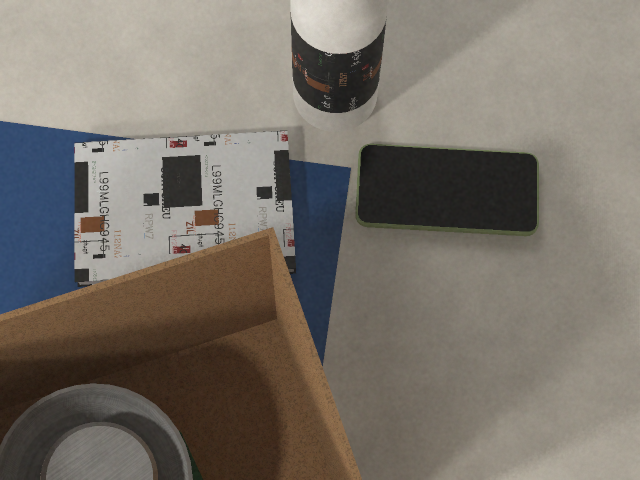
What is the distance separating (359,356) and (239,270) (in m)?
0.191

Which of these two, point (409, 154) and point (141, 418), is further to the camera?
point (409, 154)

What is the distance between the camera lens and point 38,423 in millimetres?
921

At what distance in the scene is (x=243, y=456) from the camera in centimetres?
100.9

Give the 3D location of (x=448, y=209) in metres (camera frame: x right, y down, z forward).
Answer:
(0.111, -0.026, 1.075)

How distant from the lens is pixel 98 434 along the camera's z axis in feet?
2.991

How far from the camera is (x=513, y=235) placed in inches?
42.29

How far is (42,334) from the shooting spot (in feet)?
2.870

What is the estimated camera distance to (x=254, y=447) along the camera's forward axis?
1011mm

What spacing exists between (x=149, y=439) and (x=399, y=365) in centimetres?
22.2

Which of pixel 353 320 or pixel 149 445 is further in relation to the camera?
pixel 353 320

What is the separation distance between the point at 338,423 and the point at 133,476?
7.50 inches

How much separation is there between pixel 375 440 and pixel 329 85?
29.4 centimetres

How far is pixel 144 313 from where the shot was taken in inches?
35.79

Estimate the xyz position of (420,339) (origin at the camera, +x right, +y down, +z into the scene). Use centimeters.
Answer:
(8.5, 8.4, 104.6)

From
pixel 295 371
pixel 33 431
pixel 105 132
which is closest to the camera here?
pixel 33 431

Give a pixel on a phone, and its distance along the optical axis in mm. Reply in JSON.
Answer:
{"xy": [447, 190], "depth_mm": 1080}

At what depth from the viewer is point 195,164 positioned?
1.079 m
